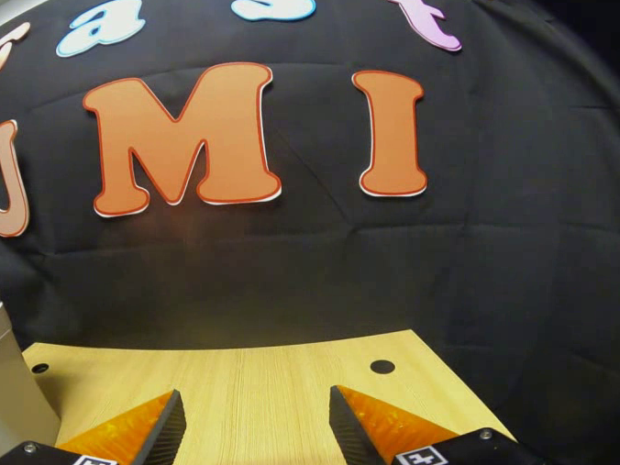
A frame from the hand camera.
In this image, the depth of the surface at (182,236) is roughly 522 mm.
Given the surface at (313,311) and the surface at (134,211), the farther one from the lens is the surface at (313,311).
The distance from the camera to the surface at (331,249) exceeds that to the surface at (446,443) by 523 mm.
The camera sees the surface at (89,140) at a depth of 436 mm.
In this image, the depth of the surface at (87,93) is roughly 410 mm.
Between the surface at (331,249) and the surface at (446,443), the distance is 525 mm.
